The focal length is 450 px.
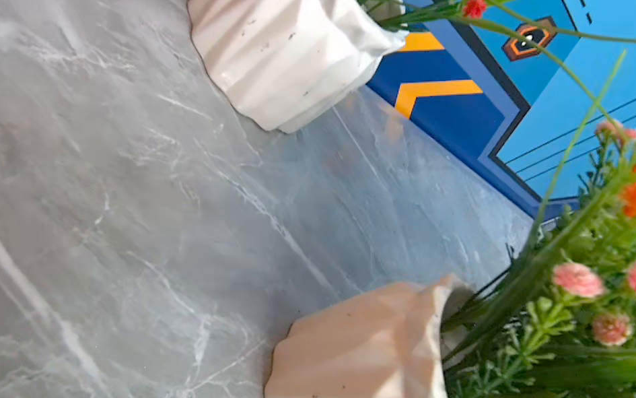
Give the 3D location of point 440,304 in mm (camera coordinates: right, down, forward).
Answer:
(43, 35, 156)

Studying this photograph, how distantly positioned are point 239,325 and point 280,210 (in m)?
0.070

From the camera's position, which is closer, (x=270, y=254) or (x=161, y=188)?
(x=161, y=188)

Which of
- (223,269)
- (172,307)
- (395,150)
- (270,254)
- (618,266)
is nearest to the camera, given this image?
(618,266)

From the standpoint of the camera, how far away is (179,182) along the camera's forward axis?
0.199 meters

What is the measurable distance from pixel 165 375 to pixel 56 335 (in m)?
0.039

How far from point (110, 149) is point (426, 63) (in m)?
0.326

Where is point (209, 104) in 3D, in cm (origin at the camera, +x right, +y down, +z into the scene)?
(-5.5, -4.3, 23.4)

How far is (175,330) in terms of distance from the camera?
16.9 cm

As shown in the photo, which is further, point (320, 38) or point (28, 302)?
point (320, 38)

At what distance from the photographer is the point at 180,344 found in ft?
0.549

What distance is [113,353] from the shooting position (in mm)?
148

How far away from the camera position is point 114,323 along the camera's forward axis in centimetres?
15.3

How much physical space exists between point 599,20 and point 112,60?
1.343 ft

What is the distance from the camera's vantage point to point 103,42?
199 millimetres

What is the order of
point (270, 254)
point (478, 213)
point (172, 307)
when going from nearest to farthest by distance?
point (172, 307)
point (270, 254)
point (478, 213)

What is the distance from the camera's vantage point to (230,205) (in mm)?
218

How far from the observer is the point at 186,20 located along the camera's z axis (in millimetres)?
246

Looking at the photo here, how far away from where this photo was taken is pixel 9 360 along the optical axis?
0.126 metres

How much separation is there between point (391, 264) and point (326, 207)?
0.070 meters

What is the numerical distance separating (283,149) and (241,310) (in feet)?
0.334

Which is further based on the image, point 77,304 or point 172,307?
point 172,307

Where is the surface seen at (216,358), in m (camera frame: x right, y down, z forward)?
(-0.041, 0.061, 0.177)
